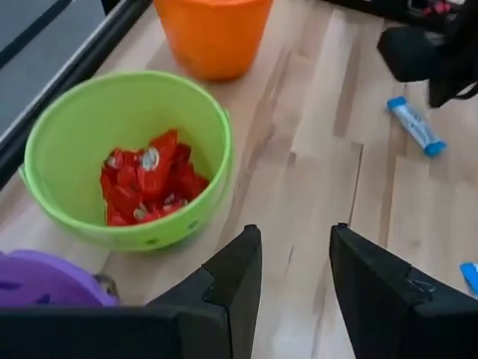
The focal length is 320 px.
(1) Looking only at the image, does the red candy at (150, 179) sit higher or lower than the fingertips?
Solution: Higher
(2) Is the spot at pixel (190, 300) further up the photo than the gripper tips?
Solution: No
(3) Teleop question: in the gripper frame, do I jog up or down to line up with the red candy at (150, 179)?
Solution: Down
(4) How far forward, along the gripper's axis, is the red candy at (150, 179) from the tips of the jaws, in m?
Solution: 0.173 m
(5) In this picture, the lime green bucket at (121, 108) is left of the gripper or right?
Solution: Left
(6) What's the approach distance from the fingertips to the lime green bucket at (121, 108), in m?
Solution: 0.203 m
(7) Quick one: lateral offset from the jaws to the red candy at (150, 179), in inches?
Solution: Left 4.5 in
